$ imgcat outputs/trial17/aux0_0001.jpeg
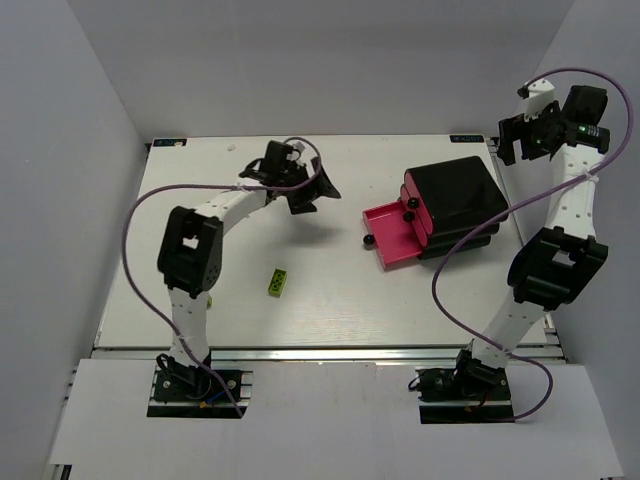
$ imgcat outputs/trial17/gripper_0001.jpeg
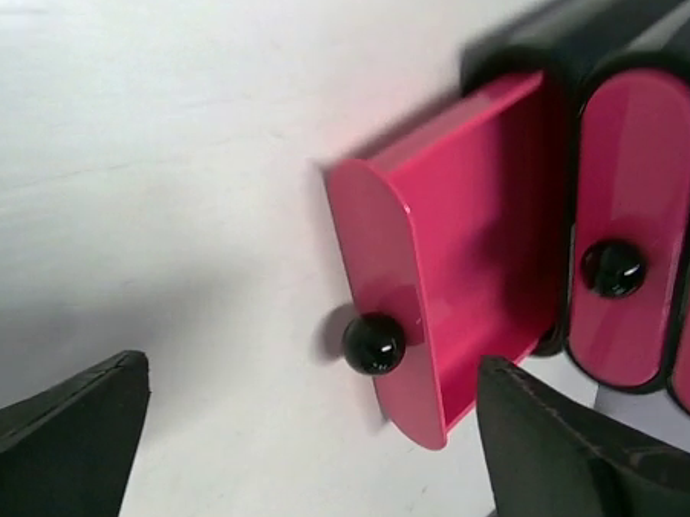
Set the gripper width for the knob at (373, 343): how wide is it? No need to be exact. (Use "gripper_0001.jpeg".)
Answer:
30 millimeters
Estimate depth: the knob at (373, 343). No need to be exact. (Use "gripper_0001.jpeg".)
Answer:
278 millimeters
